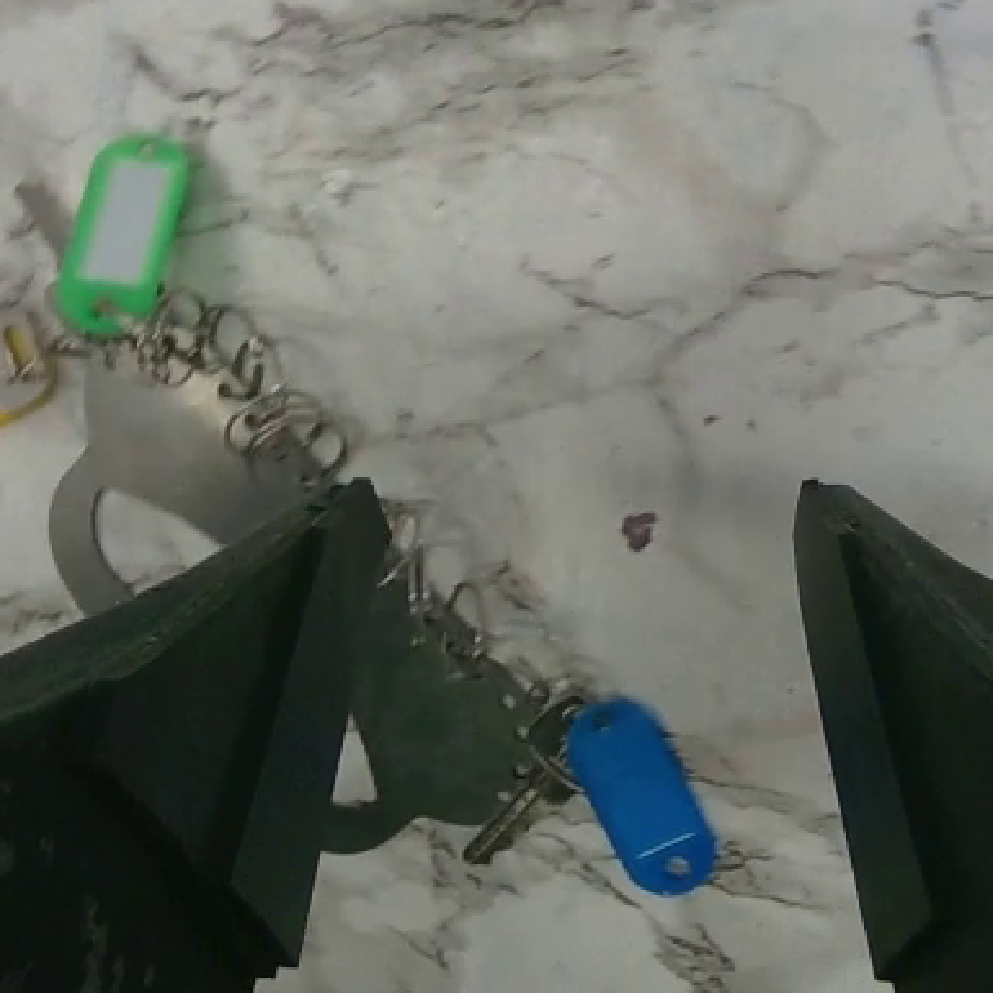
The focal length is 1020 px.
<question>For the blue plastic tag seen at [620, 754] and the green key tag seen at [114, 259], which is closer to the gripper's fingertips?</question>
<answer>the blue plastic tag</answer>
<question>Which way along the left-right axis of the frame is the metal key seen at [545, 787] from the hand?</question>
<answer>left</answer>
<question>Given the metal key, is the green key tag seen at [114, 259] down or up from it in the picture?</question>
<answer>up</answer>
